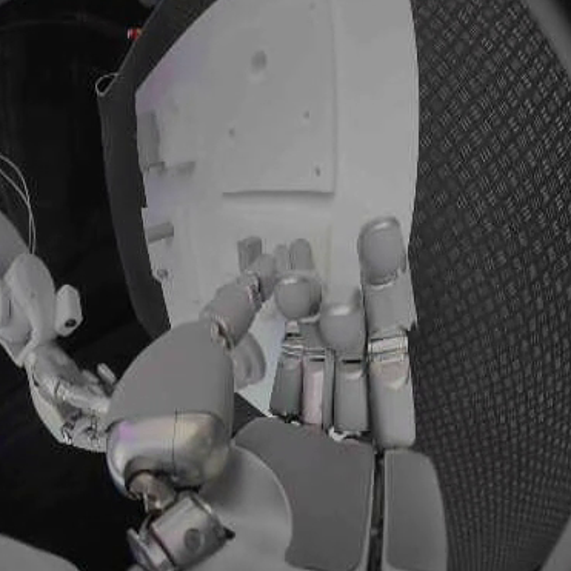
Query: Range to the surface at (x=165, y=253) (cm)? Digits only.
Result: 26.9
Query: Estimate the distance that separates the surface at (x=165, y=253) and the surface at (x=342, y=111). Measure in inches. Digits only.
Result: 10.4
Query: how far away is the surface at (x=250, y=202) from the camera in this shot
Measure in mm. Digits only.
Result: 170
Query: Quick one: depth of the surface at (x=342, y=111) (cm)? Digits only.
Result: 11.2
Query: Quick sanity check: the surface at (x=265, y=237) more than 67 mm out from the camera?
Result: yes
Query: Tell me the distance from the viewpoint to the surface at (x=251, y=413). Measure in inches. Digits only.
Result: 11.5
